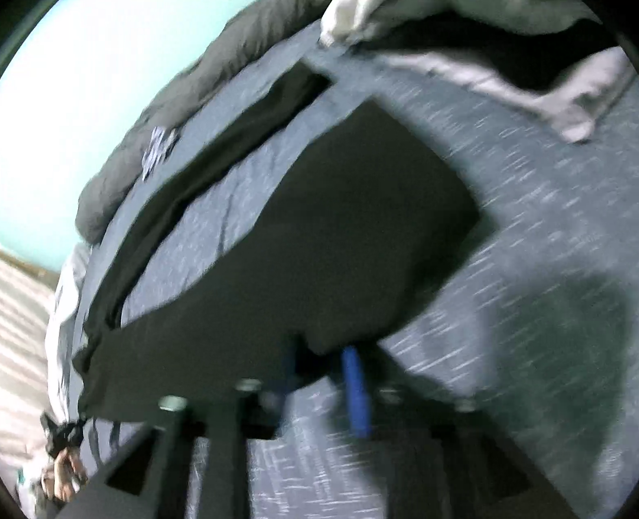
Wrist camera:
Question: What's the as-the-crow-flies distance from the surface at (x=399, y=75) to the surface at (x=303, y=404), in cm?
Answer: 29.9

Question: At what distance from the camera does the surface at (x=330, y=291) appear, in cm?
Answer: 12.2

Question: What distance is the surface at (x=441, y=131) from the camera at, in cm?
Answer: 14.3

Question: Please report the distance between the lens and the surface at (x=399, y=75). Report lengths in cm.
Answer: 20.1

Question: Report the point-to-point distance between the surface at (x=146, y=186) and the surface at (x=330, y=291). Report lengths in cm.
Answer: 84.0

Question: i need the depth for the surface at (x=398, y=276)
Report lengths in cm.
Answer: 10.6

